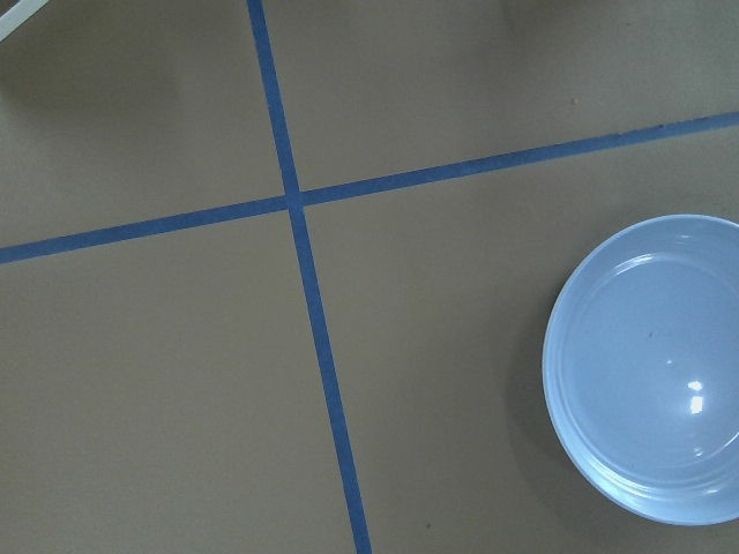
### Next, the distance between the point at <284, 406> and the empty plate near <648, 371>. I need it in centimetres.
24.8 centimetres or so.

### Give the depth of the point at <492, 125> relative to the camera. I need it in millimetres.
The depth is 370 millimetres.

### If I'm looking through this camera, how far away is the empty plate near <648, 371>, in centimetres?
Its depth is about 36.7 centimetres.

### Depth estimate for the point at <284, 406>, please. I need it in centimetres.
Maybe 35.2 centimetres.

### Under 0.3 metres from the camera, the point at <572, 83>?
No.

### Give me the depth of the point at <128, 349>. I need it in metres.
0.347 metres.

